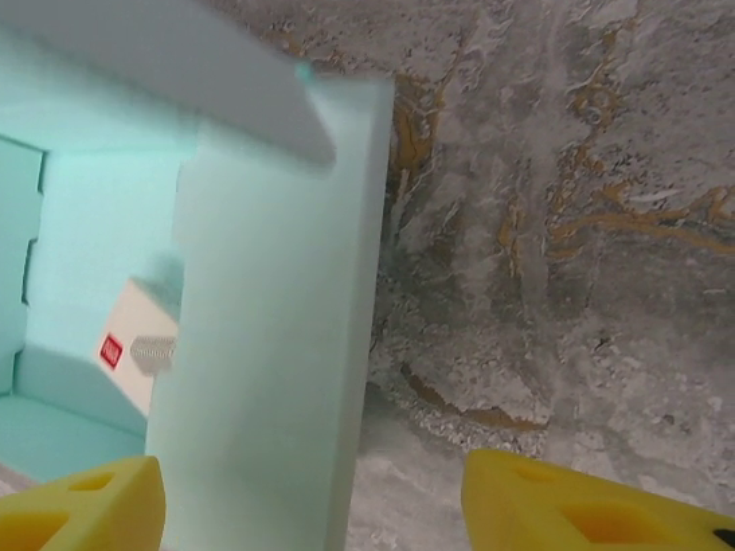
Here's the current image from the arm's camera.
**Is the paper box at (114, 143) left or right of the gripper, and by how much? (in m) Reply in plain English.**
Seen from the wrist camera, the paper box at (114, 143) is offset from the fingertips by 0.069 m to the left.

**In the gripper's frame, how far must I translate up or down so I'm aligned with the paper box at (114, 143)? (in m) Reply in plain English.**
For the arm to point straight at the paper box at (114, 143), its up/down shift in gripper coordinates is 0.036 m up.

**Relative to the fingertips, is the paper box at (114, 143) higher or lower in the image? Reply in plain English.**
In the image, the paper box at (114, 143) appears higher than the fingertips.

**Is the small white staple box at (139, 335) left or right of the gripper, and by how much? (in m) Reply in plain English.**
Seen from the wrist camera, the small white staple box at (139, 335) is offset from the fingertips by 0.051 m to the left.

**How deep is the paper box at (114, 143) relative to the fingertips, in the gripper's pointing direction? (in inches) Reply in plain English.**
The paper box at (114, 143) lies ahead of the gripper tips, along the gripper axis, by 4.7 in.

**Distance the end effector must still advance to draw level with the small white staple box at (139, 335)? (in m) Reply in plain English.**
Moving straight along its axis, the tool tip reaches the level of the small white staple box at (139, 335) after 0.066 m.

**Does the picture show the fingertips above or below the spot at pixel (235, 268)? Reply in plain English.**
The fingertips appear below the spot at pixel (235, 268) in the picture.

